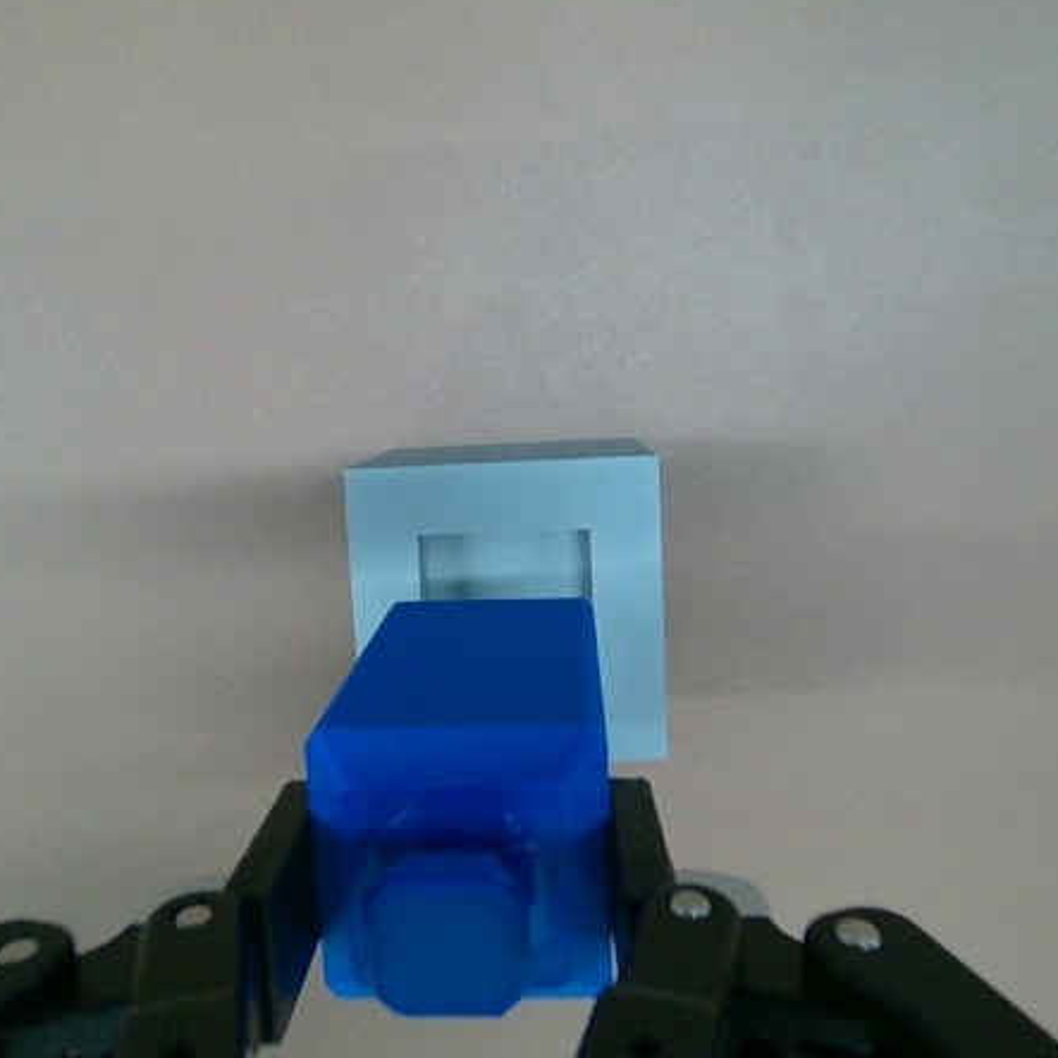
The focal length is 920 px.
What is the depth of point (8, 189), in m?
0.332
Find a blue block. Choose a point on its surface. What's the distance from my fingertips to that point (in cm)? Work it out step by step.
Where the fingertips would meet: pixel (473, 802), depth ≈ 15.5 cm
Blue block: pixel (459, 772), depth ≈ 14.0 cm
Forward = object depth - fingertip depth = 14.0 - 15.5 = -1.5 cm
Right of the fingertips ≈ -0.1 cm
Down from the fingertips ≈ -1.0 cm
Distance = √(forward² + right² + down²) = √((-1.5)² + (-0.1)² + (-1.0)²) = 1.8 cm
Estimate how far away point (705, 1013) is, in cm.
8.1
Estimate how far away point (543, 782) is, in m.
0.138
